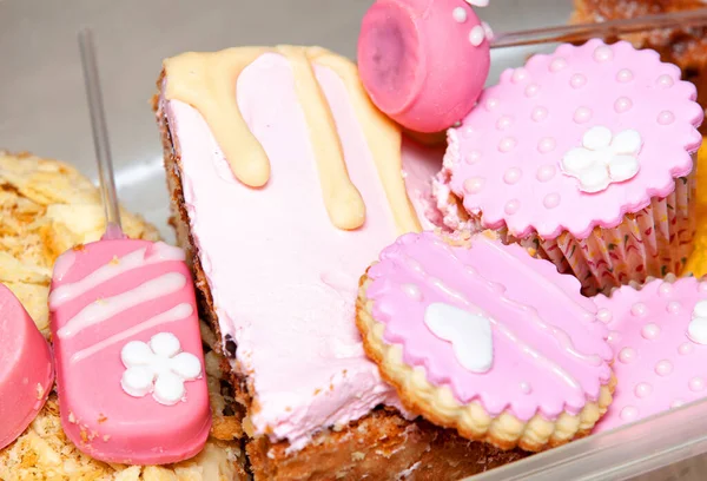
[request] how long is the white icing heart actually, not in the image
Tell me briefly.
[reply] I'd say 1.9cm.
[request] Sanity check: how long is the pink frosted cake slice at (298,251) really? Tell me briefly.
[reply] About 11.0cm.
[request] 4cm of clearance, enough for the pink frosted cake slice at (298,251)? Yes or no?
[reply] no
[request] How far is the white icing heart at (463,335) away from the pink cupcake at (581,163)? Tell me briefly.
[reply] The distance is about 6.3cm.
